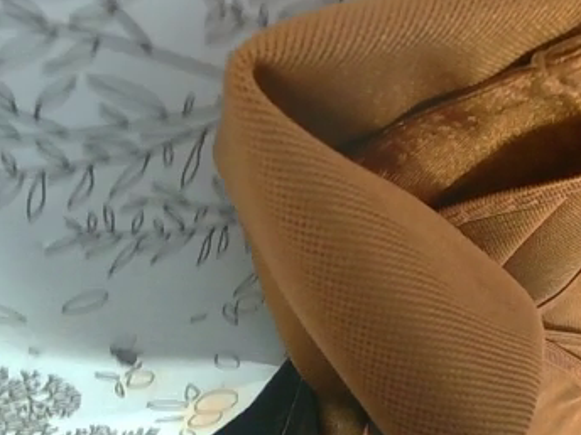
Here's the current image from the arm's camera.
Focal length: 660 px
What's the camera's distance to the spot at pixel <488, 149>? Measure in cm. 10.4
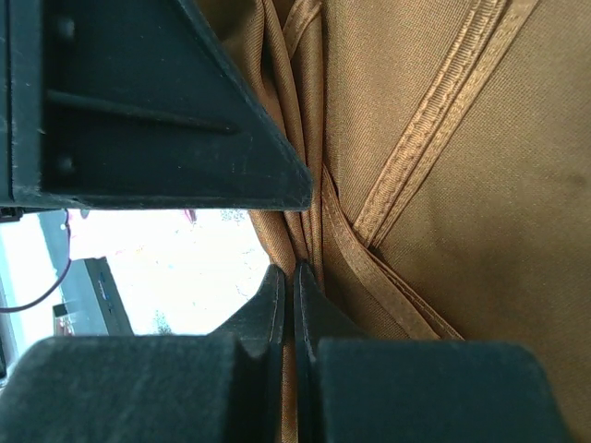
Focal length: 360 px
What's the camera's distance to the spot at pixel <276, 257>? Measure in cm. 13.6
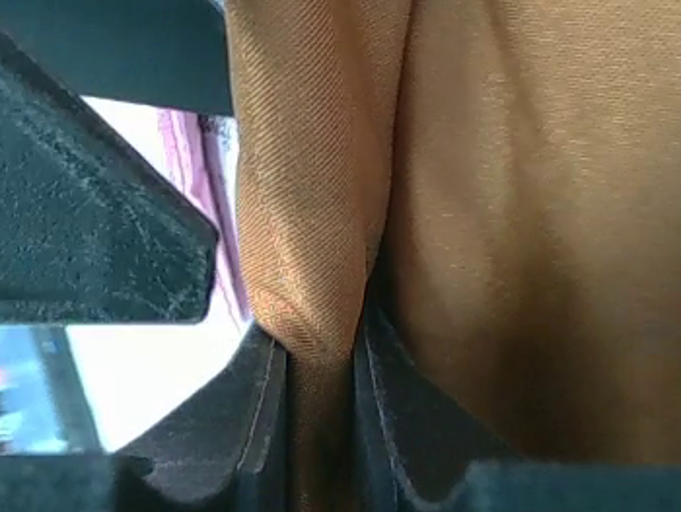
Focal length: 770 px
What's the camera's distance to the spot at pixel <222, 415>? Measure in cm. 9.0
